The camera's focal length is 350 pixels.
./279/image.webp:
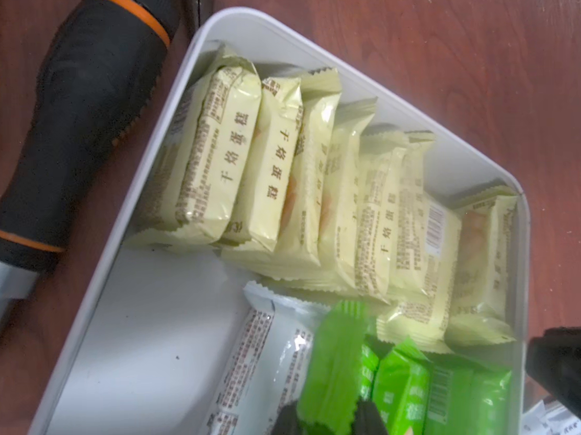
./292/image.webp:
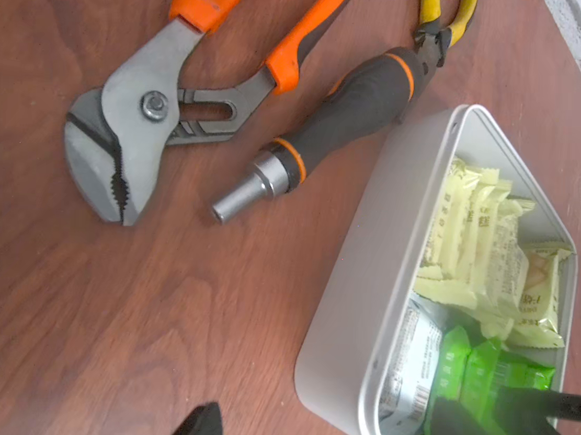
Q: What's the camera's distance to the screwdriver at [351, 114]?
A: Approximately 0.182 meters
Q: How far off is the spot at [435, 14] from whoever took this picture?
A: Approximately 0.250 meters
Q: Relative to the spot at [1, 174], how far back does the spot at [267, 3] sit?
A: Approximately 0.056 meters
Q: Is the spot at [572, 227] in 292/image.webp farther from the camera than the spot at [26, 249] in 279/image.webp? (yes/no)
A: Yes
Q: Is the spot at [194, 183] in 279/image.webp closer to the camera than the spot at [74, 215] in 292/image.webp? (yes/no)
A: Yes
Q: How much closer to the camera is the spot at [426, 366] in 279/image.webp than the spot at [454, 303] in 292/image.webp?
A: 0.066 meters
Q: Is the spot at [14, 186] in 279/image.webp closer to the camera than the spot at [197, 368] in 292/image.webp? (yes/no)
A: Yes
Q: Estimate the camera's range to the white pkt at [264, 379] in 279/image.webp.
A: Approximately 0.174 meters
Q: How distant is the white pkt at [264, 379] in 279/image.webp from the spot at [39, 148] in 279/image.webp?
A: Approximately 0.129 meters
